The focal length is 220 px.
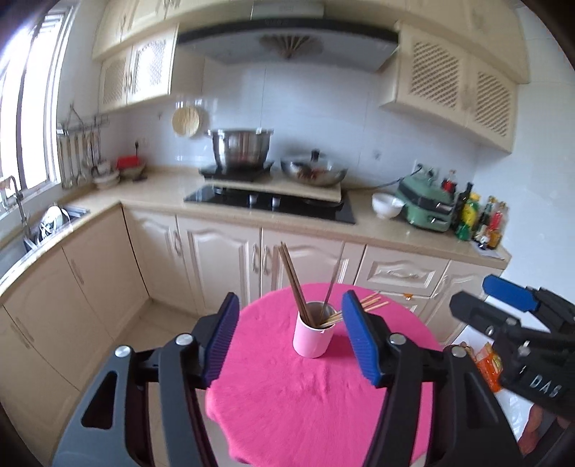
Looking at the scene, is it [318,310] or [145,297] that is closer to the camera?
[318,310]

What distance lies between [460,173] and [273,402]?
1551 millimetres

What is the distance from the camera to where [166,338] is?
1113 mm

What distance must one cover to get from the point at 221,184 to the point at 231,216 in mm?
200

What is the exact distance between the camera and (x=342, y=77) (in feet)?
3.168

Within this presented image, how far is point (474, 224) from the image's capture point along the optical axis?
31.82 inches

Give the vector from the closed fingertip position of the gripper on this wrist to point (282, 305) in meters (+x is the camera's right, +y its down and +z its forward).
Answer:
(-0.019, 0.139, 0.447)

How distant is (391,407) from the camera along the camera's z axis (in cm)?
4.4

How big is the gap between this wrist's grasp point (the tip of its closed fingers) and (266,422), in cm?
34.5

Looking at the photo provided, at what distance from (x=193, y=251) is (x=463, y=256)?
123.2 centimetres

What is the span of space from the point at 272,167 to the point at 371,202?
59.1 cm

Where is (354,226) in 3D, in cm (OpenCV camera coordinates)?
(25.9, -5.8, 85.0)

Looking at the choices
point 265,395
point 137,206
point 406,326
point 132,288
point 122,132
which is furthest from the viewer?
point 122,132

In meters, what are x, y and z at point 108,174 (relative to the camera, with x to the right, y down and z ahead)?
(-1.234, -0.457, 1.086)

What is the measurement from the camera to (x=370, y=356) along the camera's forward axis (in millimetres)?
71

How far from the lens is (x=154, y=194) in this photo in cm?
99.0

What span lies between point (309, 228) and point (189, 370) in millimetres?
754

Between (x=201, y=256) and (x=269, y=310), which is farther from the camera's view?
(x=201, y=256)

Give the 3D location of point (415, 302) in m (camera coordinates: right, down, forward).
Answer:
(0.604, 0.294, 0.908)

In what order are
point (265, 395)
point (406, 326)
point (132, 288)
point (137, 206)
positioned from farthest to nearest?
point (132, 288) > point (137, 206) > point (406, 326) > point (265, 395)

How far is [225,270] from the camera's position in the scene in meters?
1.005

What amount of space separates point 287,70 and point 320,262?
1.075 metres

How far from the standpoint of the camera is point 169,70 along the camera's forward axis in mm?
777

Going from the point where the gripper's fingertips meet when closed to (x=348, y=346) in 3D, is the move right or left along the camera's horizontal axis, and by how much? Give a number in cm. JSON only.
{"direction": "right", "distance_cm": 14.0}

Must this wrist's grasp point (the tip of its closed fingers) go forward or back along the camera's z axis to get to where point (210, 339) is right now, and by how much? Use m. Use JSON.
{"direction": "back", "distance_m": 0.046}

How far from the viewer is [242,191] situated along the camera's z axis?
1029mm

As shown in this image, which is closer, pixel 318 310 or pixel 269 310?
pixel 318 310
